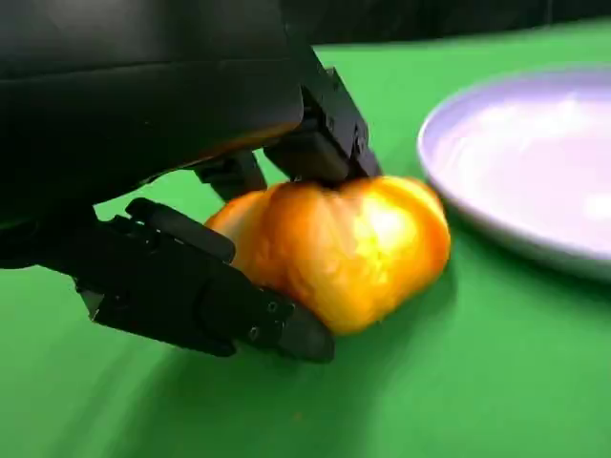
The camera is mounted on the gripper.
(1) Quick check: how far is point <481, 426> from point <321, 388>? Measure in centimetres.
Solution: 5.2 cm
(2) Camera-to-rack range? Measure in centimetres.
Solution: I can't spot any rack.
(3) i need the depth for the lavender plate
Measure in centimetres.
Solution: 22.4 cm
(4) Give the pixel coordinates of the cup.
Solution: I'd need a view that shows the cup, and this one doesn't.
